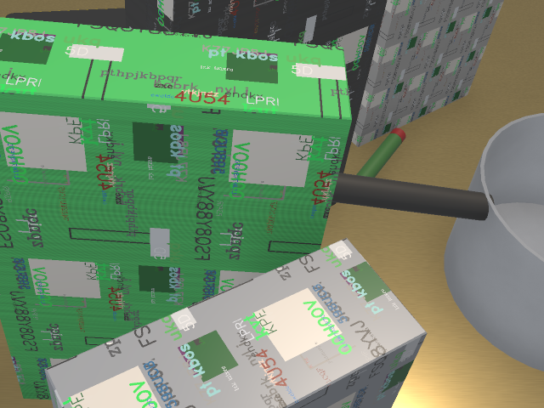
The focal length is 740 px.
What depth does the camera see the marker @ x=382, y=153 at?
About 28.9 inches

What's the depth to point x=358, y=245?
About 26.4 inches

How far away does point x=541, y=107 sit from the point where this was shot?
About 33.0 inches

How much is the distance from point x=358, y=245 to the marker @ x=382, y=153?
About 4.5 inches

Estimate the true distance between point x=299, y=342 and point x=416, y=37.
About 17.1 inches

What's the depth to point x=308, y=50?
About 14.7 inches

